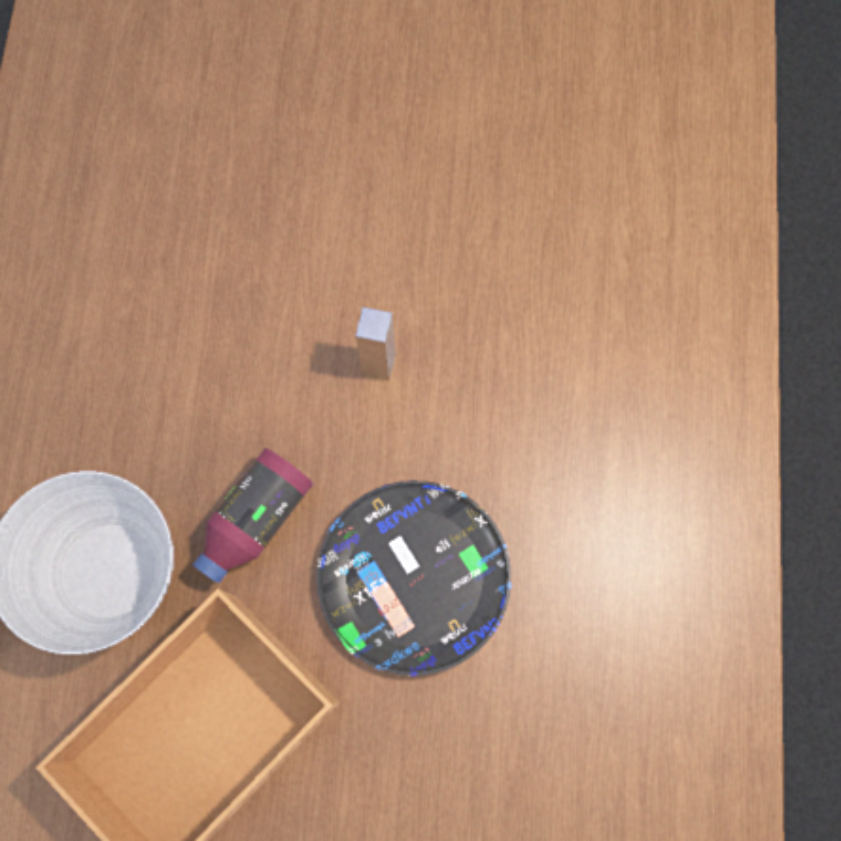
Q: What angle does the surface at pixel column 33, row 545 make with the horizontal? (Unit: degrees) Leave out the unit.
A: 63
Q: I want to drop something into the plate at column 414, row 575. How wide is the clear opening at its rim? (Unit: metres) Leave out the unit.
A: 0.18
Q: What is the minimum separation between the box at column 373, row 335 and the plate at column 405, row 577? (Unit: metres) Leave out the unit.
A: 0.11
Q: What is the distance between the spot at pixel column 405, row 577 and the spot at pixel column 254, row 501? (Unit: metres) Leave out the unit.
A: 0.16
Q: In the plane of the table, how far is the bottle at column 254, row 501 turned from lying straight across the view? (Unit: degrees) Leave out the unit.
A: 54
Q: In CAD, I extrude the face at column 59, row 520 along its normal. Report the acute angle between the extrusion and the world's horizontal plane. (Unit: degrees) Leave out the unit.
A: 29
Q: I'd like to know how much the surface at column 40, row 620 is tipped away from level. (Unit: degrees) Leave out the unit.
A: 65
